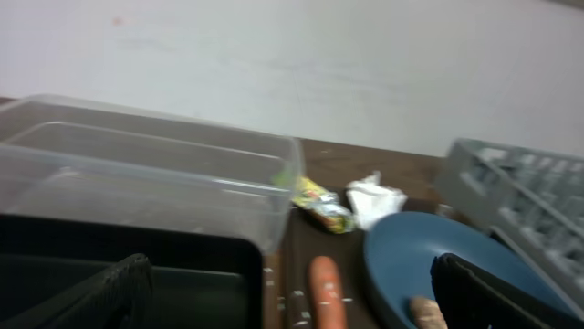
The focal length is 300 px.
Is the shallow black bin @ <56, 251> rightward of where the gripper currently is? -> no
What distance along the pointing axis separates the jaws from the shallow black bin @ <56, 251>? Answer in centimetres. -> 13.5
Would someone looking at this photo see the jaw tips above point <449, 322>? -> yes
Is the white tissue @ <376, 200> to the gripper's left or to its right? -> right
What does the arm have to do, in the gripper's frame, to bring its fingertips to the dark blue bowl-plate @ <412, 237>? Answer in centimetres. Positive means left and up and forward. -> -14.9, -17.3, 22.3
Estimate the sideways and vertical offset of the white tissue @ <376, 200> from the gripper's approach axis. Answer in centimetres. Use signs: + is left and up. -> -11.8, -16.2
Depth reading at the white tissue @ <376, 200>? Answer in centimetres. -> 42.7
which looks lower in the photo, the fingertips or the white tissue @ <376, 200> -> the fingertips
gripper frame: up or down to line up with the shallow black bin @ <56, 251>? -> down
